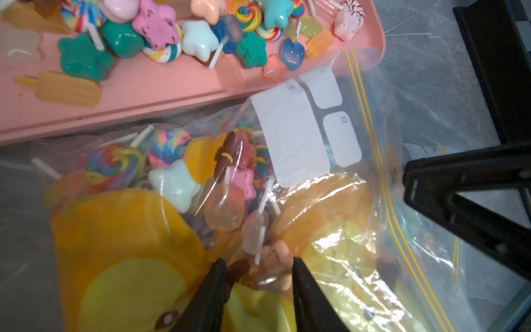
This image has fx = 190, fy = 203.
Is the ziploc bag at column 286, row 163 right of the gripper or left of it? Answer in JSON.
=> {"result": "right"}
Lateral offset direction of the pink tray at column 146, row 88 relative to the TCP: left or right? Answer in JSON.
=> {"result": "left"}
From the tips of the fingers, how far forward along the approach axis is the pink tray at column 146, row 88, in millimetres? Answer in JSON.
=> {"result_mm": 61}
